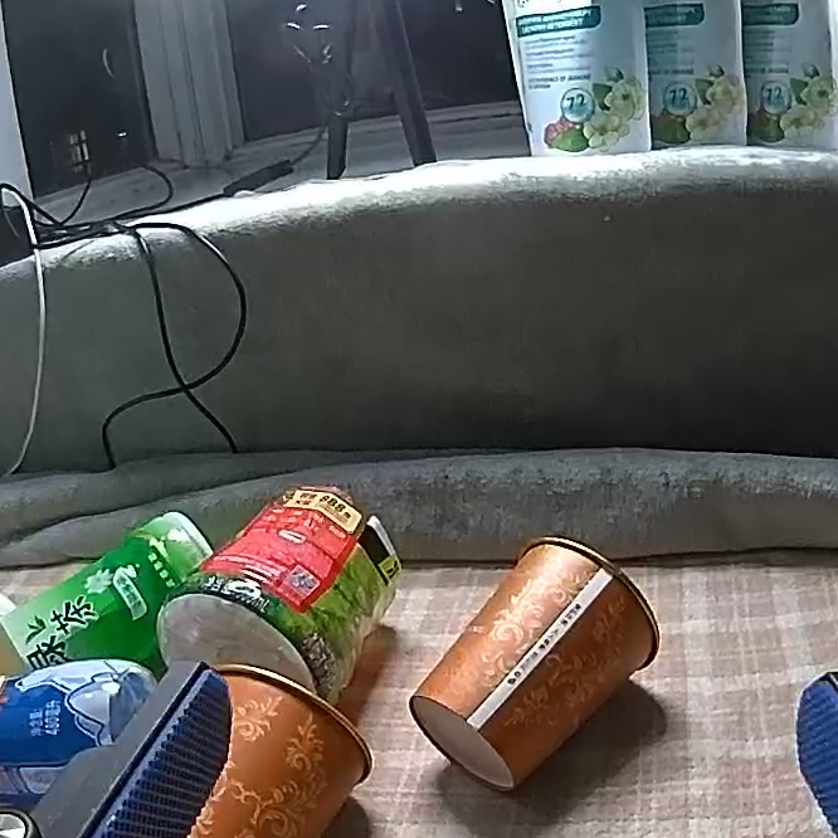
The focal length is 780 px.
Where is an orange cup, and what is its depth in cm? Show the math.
Location: (563, 632)
Opposite edges: (474, 618), (594, 710)
Apparent size = √((594 − 474)² + (710 − 618)²) = 151 px
Actual size ≈ 5.8 cm
Depth = focal length × actual size / apparent size = 780 × 5.8 / 151 = 30.0 cm
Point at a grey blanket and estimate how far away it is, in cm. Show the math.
Location: (464, 506)
Opposite edges: (477, 454), (481, 560)
Apparent size = √((481 − 477)² + (560 − 454)²) = 106 px
Actual size ≈ 5.7 cm
Depth = focal length × actual size / apparent size = 780 × 5.7 / 106 = 41.9 cm
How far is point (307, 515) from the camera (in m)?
0.339
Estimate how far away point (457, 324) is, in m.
0.415
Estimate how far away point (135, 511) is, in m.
0.455
